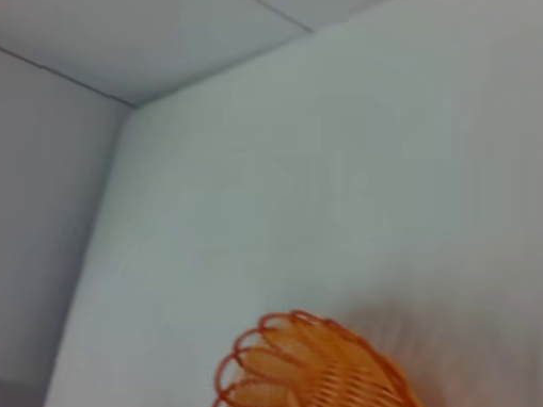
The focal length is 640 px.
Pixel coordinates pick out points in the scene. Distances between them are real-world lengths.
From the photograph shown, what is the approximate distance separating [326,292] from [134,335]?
0.29m

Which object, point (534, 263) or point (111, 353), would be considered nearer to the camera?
point (534, 263)

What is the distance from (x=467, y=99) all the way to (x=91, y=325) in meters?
0.53

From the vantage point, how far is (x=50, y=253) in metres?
0.85

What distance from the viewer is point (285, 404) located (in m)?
0.41

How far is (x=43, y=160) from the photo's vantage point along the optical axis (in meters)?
0.84

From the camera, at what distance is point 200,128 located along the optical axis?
2.282 feet

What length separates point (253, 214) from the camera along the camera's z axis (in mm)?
557

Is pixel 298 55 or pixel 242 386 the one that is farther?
pixel 298 55

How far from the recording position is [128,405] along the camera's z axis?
62.7 cm

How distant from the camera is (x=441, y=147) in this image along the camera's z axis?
40.9cm

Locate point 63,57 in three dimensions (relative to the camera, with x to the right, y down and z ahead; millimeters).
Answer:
(-247, -174, 766)

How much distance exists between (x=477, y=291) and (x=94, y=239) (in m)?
0.60

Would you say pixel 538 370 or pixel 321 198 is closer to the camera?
pixel 538 370

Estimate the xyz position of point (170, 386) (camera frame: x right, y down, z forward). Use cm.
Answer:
(-9.1, 16.4, 57.8)

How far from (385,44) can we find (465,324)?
22.8 centimetres

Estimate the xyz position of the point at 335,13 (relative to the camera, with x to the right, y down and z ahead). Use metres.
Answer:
(0.052, -0.156, 0.535)

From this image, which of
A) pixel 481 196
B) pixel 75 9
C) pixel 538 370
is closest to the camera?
pixel 538 370

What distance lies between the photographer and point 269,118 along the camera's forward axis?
1.919ft

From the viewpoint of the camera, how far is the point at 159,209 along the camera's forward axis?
0.71 meters

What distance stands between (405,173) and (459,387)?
5.61 inches

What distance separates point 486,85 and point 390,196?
0.09m

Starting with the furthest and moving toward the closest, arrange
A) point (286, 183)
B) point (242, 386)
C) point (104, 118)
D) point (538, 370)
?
point (104, 118) > point (286, 183) > point (242, 386) > point (538, 370)
